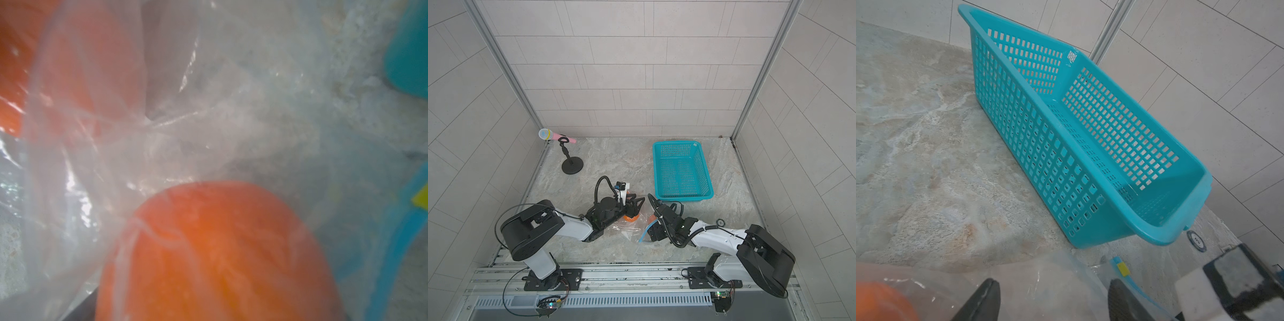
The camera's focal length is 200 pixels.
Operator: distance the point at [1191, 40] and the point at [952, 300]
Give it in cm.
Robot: Straight line: 68.6 centimeters.
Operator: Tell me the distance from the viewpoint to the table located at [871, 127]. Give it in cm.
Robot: The depth is 19.0 centimeters.
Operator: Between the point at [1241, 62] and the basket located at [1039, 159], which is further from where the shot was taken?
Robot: the point at [1241, 62]
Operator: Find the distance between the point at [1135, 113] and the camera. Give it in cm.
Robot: 36.1 centimeters, roughly.
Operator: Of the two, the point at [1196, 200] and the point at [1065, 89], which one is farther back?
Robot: The point at [1065, 89] is further.
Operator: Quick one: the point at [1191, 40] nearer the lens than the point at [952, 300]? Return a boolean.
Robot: False
